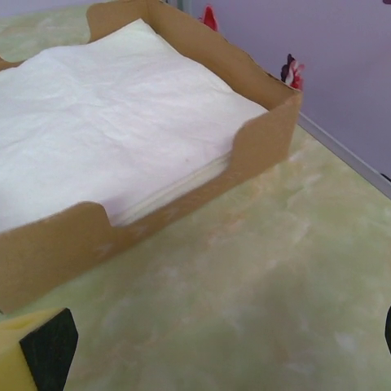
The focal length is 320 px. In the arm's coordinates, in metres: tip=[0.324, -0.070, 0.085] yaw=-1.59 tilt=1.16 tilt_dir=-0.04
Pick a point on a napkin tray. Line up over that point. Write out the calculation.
Napkin tray: at (263, 139)
Going straight down, the gripper lands at: (225, 379)
Gap right in the picture ≈ 0.025 m
Gap up in the picture ≈ 0.128 m
Picture right, in the arm's axes = (cos(yaw), sin(yaw)) = (cos(-1.59), sin(-1.59)) = (-0.019, -1.000)
Picture up, in the arm's axes = (-sin(yaw), cos(yaw)) = (1.000, -0.019)
Move = gap right × picture right + gap up × picture up = 0.025 × (-0.019, -1.000) + 0.128 × (1.000, -0.019) = (0.128, -0.027) m
Target = tip + move = (0.324, -0.070) + (0.128, -0.027) = (0.452, -0.097) m
Length of the move = √(0.128² + (-0.027)²) = 0.131 m
Lined up to begin with (within 0.02 m)? 0.131 ≥ 0.02, so no
